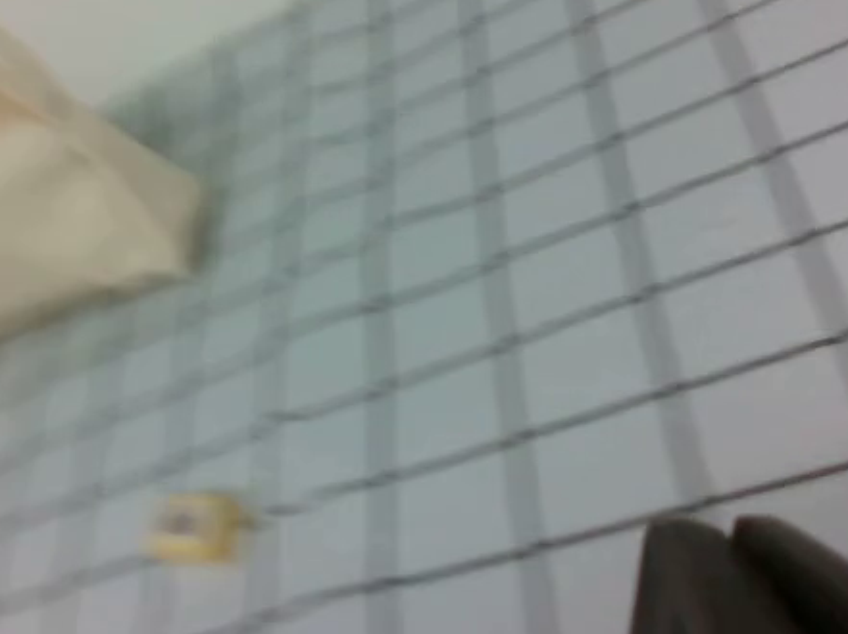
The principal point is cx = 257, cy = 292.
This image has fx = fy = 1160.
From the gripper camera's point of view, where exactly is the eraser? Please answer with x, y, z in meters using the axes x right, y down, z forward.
(-0.023, 0.088, 0.433)
